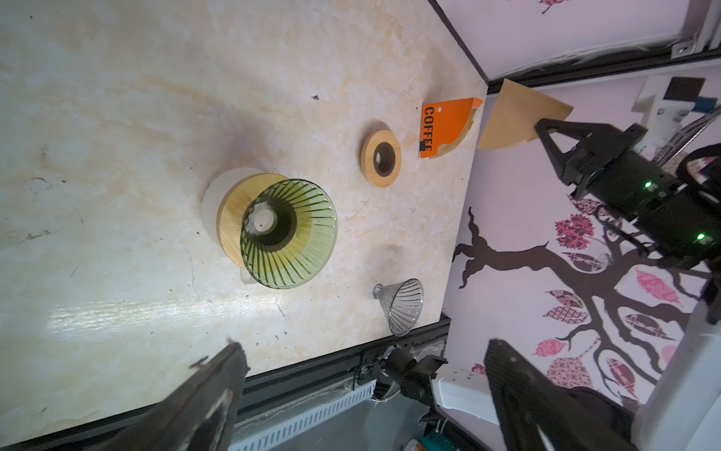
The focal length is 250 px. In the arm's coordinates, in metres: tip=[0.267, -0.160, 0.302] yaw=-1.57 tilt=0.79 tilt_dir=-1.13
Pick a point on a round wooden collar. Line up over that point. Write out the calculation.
Round wooden collar: at (381, 146)
Where the gripper would land: (218, 246)
Error right in the image ≈ 0.295 m
Error up in the image ≈ 0.110 m
Image right, in the arm's axes = (cos(yaw), sin(yaw)) = (cos(-1.57), sin(-1.57)) = (0.001, -1.000)
Image up, in the arm's axes = (-sin(yaw), cos(yaw)) = (1.000, 0.001)
Move = error right × image right + error up × image up = 0.295 × (0.001, -1.000) + 0.110 × (1.000, 0.001) = (0.110, -0.295) m
Target = tip + move = (0.267, -0.160) + (0.110, -0.295) = (0.377, -0.455) m
Length of the move = √(0.110² + (-0.295)²) = 0.315 m
Lined up before the move (within 0.02 m)? 0.315 ≥ 0.02, so no
